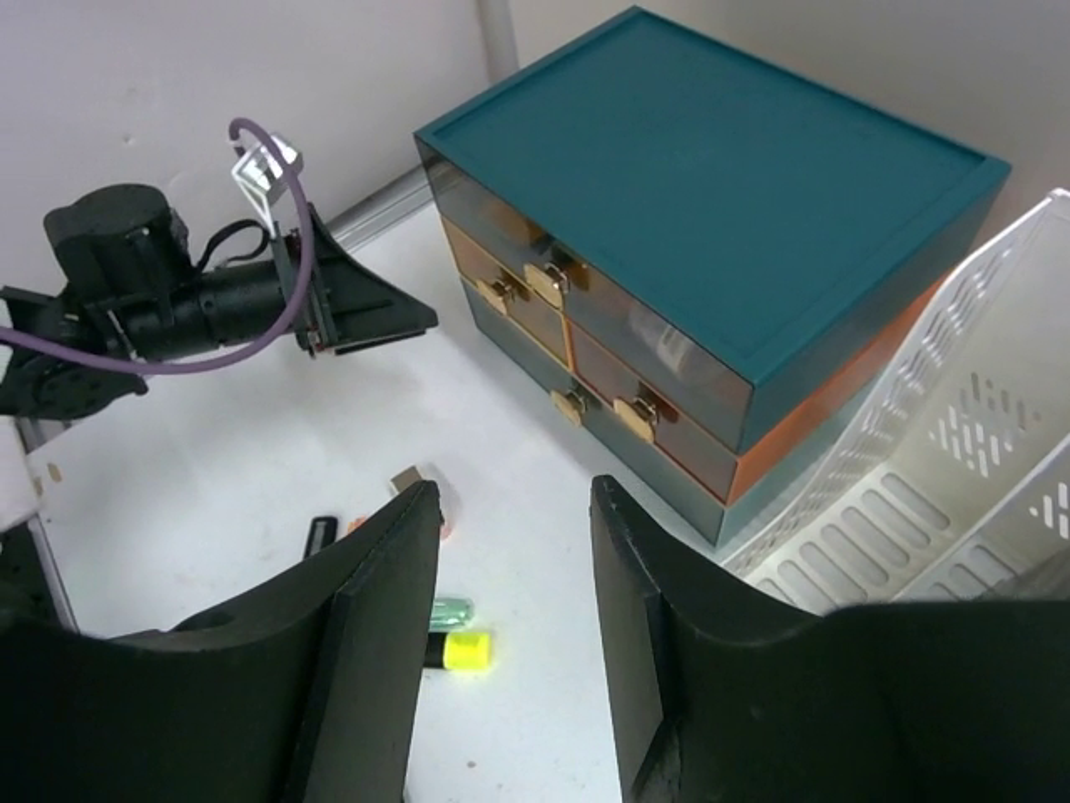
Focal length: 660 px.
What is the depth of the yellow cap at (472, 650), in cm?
49.1
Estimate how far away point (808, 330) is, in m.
0.346
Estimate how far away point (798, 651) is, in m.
0.038
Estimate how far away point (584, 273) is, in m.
0.416
